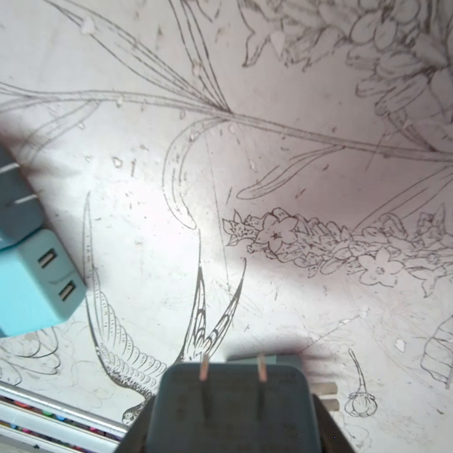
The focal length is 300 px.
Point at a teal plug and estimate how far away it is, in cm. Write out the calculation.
Pixel: (21, 286)
Edges: (1, 250), (33, 330)
Size in the image = √((33 - 1)² + (330 - 250)²) = 86 px
Physical size ≈ 3.9 cm
Distance = focal length × physical size / size in the image = 300 × 3.9 / 86 = 13.6 cm
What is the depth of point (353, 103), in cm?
11.3
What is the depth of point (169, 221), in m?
0.14
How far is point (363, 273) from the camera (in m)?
0.14
